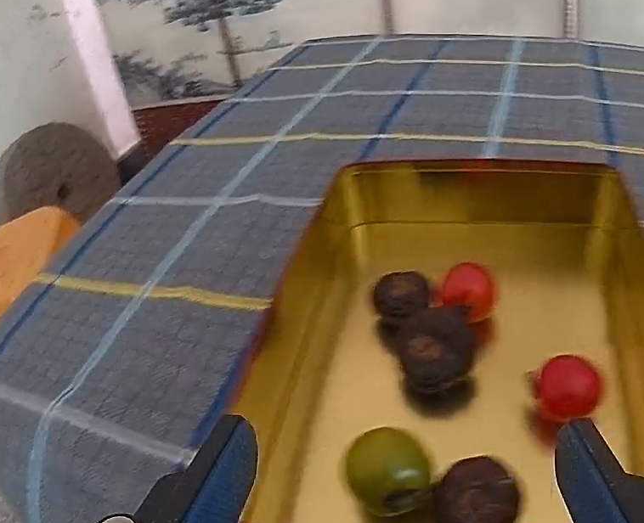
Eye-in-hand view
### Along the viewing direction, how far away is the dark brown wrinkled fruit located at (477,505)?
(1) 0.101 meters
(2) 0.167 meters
2

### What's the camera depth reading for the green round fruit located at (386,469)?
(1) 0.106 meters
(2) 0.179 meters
2

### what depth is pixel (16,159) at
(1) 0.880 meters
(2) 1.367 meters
2

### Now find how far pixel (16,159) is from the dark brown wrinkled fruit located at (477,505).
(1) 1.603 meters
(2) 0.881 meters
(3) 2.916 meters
1

